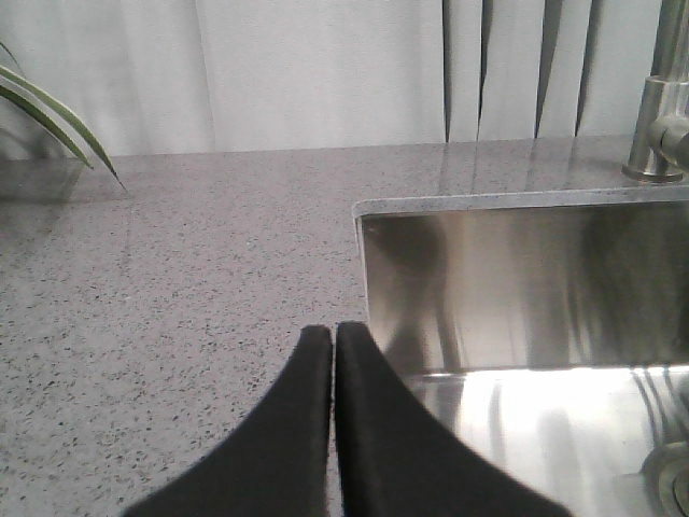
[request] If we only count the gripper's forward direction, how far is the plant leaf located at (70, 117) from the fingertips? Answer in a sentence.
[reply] Only counting the approach direction, the plant leaf located at (70, 117) is forward of the fingertip plane by 14 inches.
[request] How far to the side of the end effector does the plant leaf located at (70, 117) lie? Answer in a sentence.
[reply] The horizontal offset in the image from the tool tip to the plant leaf located at (70, 117) is 8 inches left.
